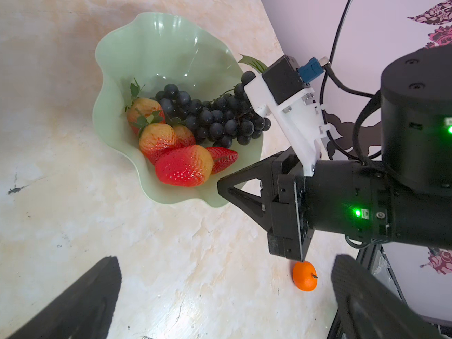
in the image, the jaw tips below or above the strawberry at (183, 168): Below.
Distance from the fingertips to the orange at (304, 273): 0.346 m.
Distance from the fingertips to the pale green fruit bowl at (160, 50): 0.267 m.
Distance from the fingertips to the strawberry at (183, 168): 0.149 m.
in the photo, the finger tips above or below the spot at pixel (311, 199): Below.
